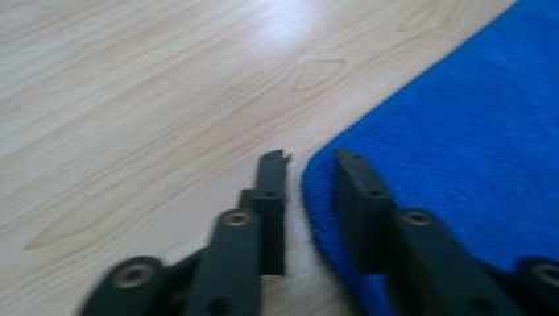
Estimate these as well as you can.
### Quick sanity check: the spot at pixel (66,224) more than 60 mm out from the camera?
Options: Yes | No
Yes

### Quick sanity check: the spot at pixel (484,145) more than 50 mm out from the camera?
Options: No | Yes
Yes

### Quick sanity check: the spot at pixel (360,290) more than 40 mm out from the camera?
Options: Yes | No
Yes

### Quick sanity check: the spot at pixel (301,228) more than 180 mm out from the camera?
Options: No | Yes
No

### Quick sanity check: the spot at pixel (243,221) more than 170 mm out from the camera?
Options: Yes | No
No

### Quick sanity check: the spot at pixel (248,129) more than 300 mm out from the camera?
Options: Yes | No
No

